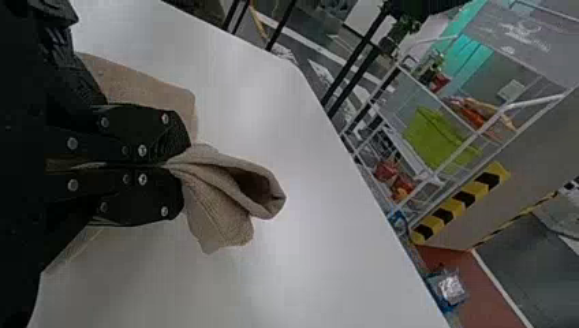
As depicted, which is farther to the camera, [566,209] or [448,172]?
[566,209]

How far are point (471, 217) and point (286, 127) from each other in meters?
2.123

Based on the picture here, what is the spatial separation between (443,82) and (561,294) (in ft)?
10.155

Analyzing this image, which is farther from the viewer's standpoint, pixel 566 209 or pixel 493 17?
pixel 566 209

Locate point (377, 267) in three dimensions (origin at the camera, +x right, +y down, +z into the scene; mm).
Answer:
(123, 154, 435)

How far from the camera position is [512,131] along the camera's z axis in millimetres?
1375

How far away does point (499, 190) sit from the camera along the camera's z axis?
6.628 ft

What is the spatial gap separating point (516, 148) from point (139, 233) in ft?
6.888

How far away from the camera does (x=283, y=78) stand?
825mm

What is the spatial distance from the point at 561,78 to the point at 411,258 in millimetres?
1368

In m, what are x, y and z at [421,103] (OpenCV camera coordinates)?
(0.837, -0.391, 1.943)

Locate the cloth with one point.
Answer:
[226, 196]

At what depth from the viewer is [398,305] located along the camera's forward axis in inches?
15.65

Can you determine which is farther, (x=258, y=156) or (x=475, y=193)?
(x=475, y=193)

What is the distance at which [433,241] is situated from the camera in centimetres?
231.2

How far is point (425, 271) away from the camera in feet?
6.876

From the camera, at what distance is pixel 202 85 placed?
556mm

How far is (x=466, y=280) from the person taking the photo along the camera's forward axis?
232.6 centimetres
